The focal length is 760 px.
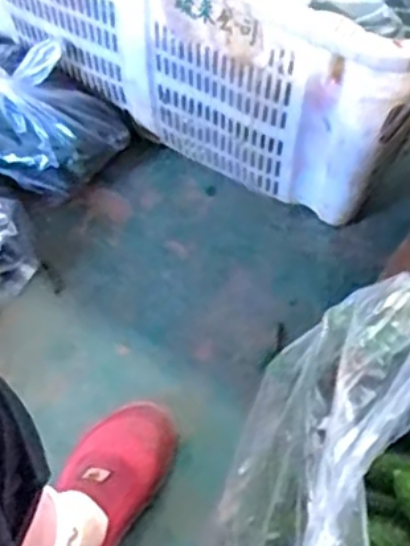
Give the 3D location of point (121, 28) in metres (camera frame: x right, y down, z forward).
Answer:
(-0.099, -0.285, 0.867)

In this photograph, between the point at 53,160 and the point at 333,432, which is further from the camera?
the point at 53,160

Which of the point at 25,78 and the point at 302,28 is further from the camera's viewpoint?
the point at 25,78

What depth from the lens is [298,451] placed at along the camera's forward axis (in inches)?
23.37

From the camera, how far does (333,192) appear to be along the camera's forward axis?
0.885m

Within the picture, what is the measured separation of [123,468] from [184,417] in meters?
0.092

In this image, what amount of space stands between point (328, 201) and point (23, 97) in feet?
1.343

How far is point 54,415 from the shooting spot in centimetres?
83.9

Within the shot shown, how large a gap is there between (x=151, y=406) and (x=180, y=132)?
0.354m

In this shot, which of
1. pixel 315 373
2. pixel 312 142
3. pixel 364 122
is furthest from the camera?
pixel 312 142

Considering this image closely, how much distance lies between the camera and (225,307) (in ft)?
3.011

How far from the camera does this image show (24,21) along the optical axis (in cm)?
94.8

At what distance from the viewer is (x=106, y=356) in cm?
88.0

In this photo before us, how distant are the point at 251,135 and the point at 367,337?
393mm

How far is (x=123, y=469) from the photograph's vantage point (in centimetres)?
77.5

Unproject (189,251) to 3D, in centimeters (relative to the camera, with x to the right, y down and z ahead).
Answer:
(-1.9, -2.8, 96.6)

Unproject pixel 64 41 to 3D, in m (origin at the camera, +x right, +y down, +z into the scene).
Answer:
(-0.176, -0.287, 0.926)

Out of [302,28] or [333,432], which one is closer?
[333,432]

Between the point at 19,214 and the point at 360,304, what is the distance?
1.532 feet

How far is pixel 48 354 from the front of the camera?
2.896 ft

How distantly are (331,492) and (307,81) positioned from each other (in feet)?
1.338

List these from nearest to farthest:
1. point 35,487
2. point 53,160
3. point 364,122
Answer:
point 35,487
point 364,122
point 53,160

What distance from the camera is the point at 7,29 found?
0.989 meters
